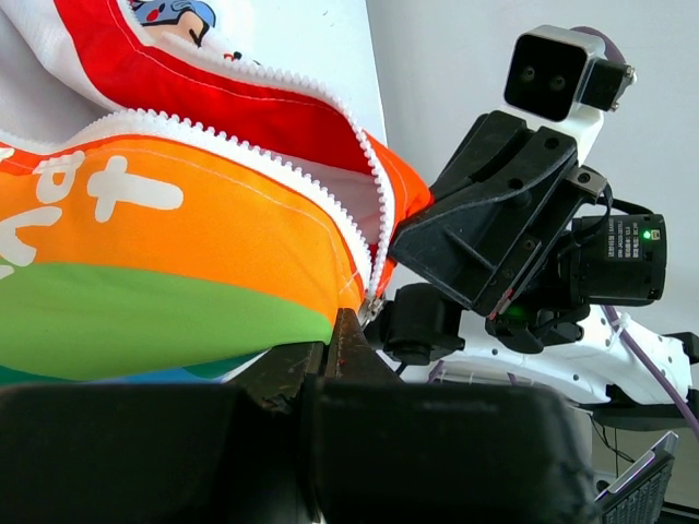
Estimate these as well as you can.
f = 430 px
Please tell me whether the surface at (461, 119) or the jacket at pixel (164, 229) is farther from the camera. the surface at (461, 119)
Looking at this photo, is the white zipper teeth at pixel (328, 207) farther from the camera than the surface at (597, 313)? no
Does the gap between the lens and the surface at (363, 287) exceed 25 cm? no
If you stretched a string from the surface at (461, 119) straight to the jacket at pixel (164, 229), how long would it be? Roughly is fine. approx. 67 cm
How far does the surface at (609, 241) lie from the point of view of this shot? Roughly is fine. approx. 27 cm
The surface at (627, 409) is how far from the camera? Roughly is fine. approx. 47 cm
